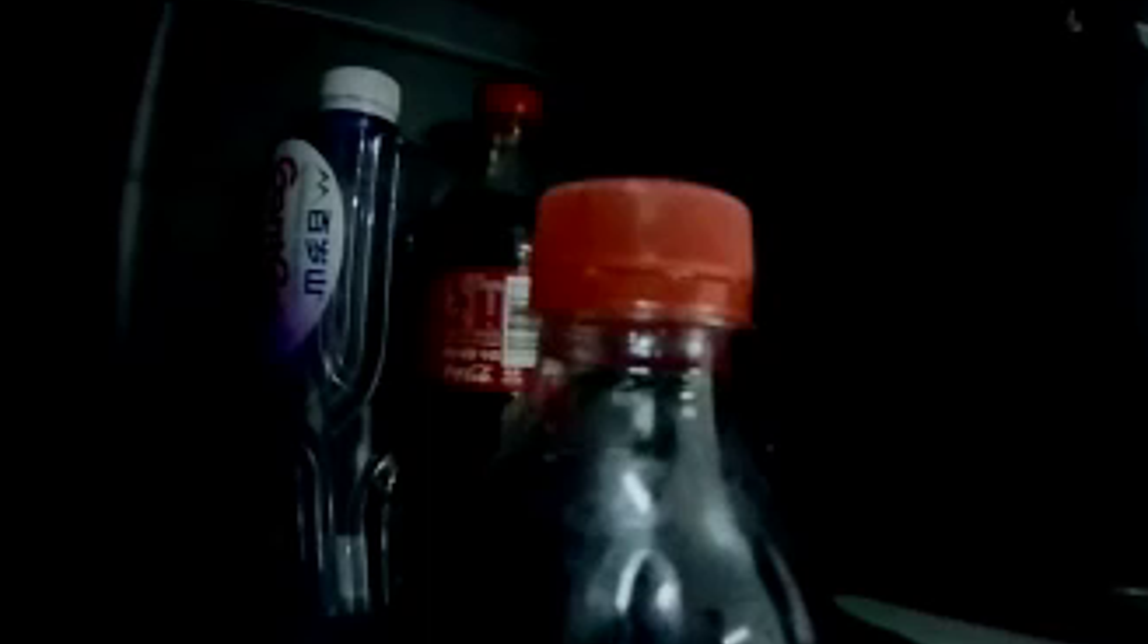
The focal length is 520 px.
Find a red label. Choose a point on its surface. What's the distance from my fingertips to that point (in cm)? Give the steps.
Where the fingertips would meet: pixel (647, 590), depth ≈ 11.0 cm
Red label: pixel (477, 323), depth ≈ 19.3 cm
Ahead = object depth - fingertip depth = 19.3 - 11.0 = 8.3 cm
Right of the fingertips ≈ -5.8 cm
Down from the fingertips ≈ -6.3 cm
Distance = √(ahead² + right² + down²) = √(8.3² + (-5.8)² + (-6.3)²) = 11.9 cm
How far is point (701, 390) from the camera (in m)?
0.092
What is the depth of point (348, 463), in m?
0.178
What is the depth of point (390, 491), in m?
0.191
